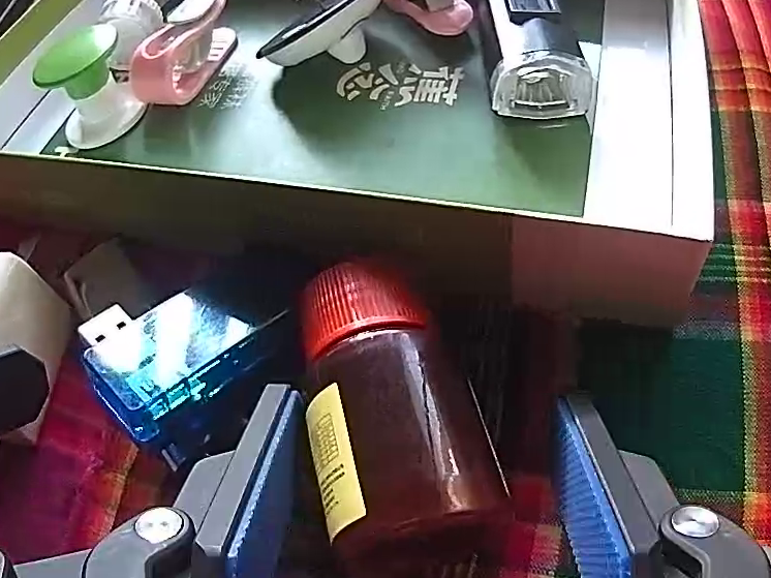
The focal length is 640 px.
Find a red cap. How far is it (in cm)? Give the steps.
Location: (358, 296)
Endpoints: (301, 318), (408, 287)
Size in pixels = sqrt((408 - 301)**2 + (318 - 287)**2) = 111 px
Real size ~ 2.2 cm
Depth = focal length * real size / size in pixels = 640 * 2.2 / 111 = 12.7 cm
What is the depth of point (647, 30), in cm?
19.4
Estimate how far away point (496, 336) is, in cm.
14.0
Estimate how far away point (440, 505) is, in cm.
9.0
